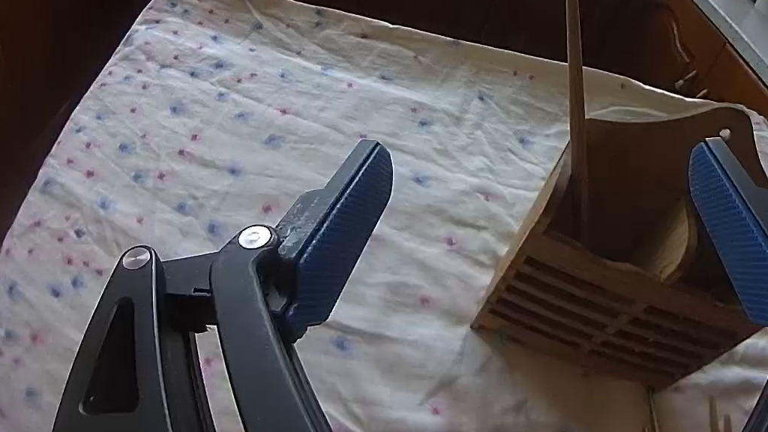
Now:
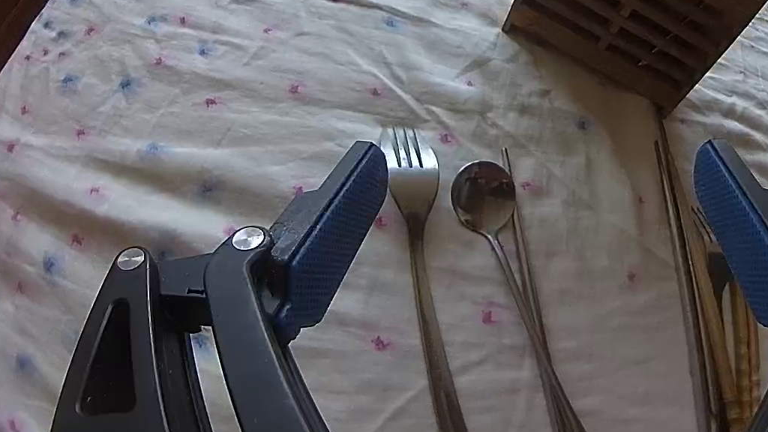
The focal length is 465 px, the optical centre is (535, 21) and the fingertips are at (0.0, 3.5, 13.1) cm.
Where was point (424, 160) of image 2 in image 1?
out of view
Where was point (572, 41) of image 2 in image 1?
[550, 344]
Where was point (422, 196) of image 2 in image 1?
out of view
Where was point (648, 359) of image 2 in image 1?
out of view
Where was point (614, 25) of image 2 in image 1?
[598, 338]
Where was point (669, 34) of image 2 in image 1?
[663, 344]
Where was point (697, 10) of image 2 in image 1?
[695, 328]
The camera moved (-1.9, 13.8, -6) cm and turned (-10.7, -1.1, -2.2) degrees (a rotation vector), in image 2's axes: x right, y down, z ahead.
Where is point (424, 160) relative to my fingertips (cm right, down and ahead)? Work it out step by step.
In image 1: out of view, so can't triangulate
Depth by eye ≈ 21.9 cm
Right of the camera ≈ -5.5 cm
Down from the camera ≈ 6.9 cm
From the fingertips = (right, down, depth) - fingertips = (-5.5, 6.9, 21.9) - (0.0, 3.5, 13.1) = (-5.5, 3.4, 8.8) cm
If I closed now, would that point be between the fingertips? no
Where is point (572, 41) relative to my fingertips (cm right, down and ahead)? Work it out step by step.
In image 1: (550, 344)
Lens distortion: too large to triangulate
Depth by eye ≈ 32.7 cm
Right of the camera = (x - centre x) × depth / focal length = (572 - 535) × 32.7 / 465 = 2.6 cm
Down from the camera = (y - centre y) × depth / focal length = (41 - 21) × 32.7 / 465 = 1.4 cm
From the fingertips = (right, down, depth) - fingertips = (2.6, 1.4, 32.7) - (0.0, 3.5, 13.1) = (2.6, -2.1, 19.6) cm
If I closed now, would that point be between the fingertips? no
